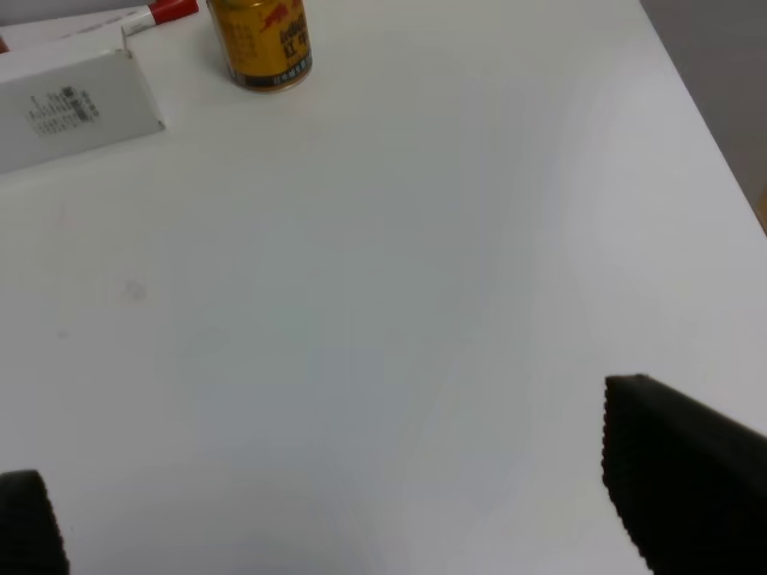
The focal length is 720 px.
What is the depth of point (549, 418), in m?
0.376
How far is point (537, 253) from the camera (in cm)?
44.6
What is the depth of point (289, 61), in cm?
55.3
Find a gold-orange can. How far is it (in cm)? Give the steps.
Location: (260, 42)
Endpoints: (222, 45), (309, 45)
Size in the image = 309 − 222 = 87 px
Actual size ≈ 6.6 cm
Distance = focal length × actual size ÷ size in the image = 720 × 6.6 ÷ 87 = 54.6 cm
